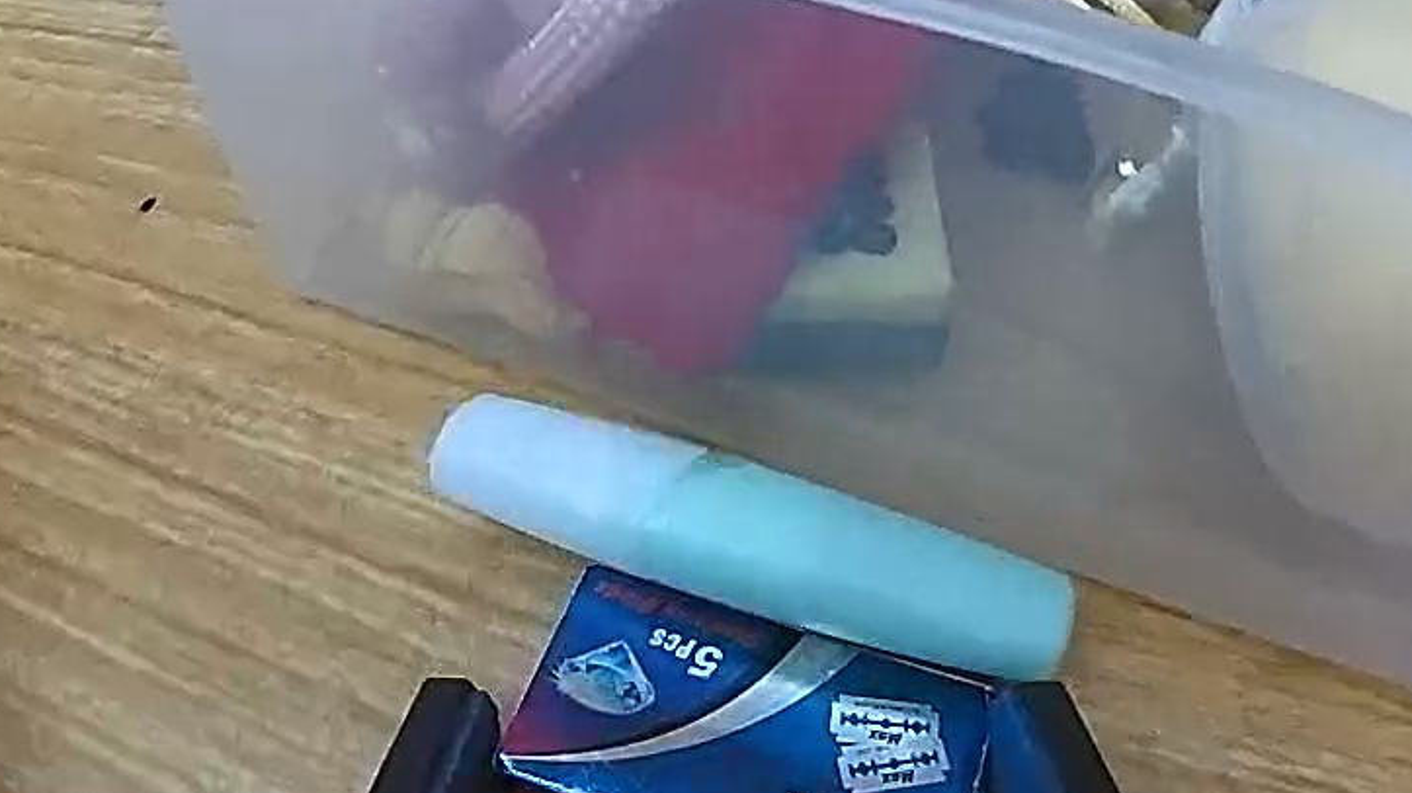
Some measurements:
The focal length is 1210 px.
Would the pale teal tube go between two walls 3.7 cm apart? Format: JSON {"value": true}
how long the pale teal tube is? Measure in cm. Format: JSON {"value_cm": 7}
